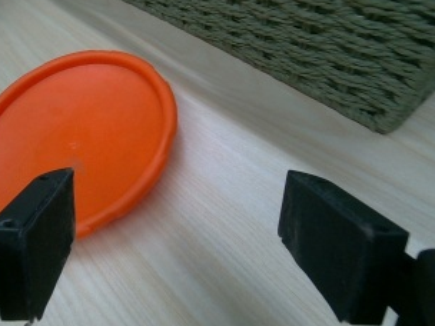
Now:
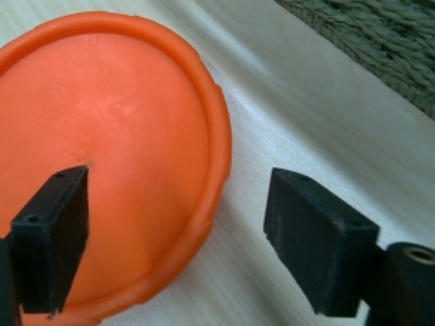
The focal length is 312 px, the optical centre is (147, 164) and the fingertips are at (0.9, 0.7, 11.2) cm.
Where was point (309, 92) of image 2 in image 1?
[228, 87]
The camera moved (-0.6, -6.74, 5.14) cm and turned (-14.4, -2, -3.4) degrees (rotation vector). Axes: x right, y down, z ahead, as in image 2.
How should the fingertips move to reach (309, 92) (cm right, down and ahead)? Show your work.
Same point in image 1: (228, 87)
Lens distortion: small
With the camera's turn undone = (228, 87) rotated by (14.4, 2, 3.4) degrees = (256, 1)
Disparity in y = 1 - 92 = -91 px
Pixels from centre = 1 - 164 = -163 px
Depth = (focal length * move down - pixels from centre * move ahead) / disparity = (312 * (-6.74) - (-163) * 5.14) / (-91) = (-2102.88 - (-837.82)) / (-91) = -1265.06 / (-91) = 13.9 cm
Right of the camera = (x - centre x) * depth / focal length = (309 - 147) * 13.9 / 312 = 7.2 cm
Down from the camera = (y - centre y) * depth / focal length = (92 - 164) * 13.9 / 312 = -3.2 cm
Offset = (right, down, depth) - fingertips = (7.2, -3.2, 13.9) - (0.9, 0.7, 11.2) = (6.3, -3.9, 2.7) cm
Between the fingers? no
